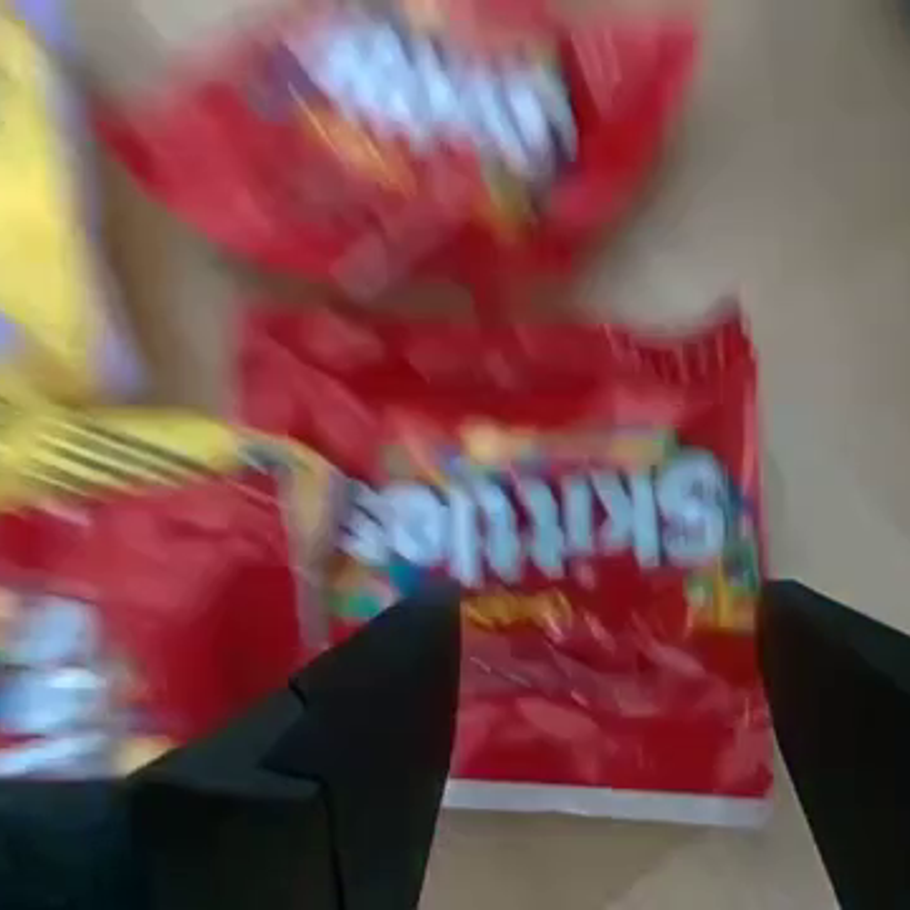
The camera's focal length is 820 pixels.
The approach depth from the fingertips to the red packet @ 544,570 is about 0.3 inches.
